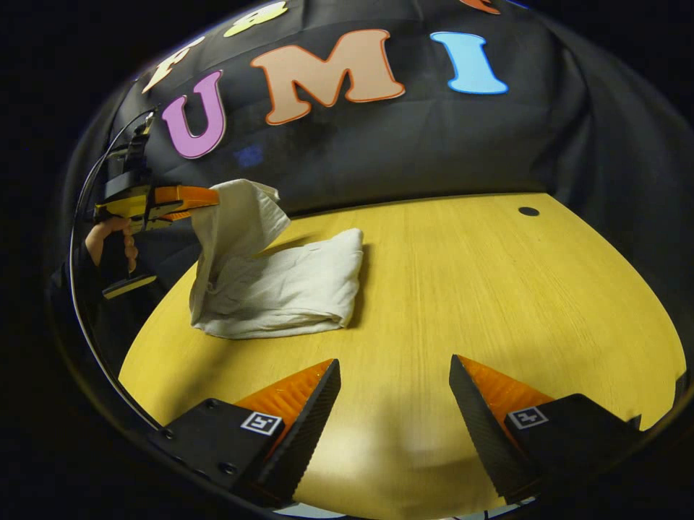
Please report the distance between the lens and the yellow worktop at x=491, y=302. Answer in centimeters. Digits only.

26.3

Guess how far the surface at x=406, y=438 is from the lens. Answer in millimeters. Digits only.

155

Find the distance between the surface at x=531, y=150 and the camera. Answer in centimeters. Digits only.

41.6

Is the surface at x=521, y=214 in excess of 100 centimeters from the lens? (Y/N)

N

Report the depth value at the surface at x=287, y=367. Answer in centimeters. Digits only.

27.7

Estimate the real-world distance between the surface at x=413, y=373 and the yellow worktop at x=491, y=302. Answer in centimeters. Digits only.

15.3

